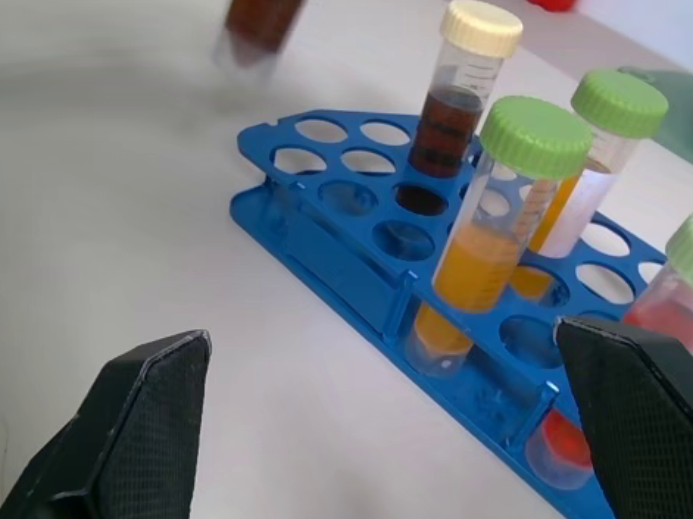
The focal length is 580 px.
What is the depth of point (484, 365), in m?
0.259
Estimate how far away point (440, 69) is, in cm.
26.3
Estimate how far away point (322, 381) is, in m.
0.243
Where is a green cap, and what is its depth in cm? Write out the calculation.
Position in the image: (534, 137)
Endpoints: (488, 118), (584, 159)
Apparent size = √((584 − 488)² + (159 − 118)²) = 104 px
Real size ≈ 3.3 cm
Distance = focal length × real size ÷ apparent size = 580 × 3.3 ÷ 104 = 18.4 cm
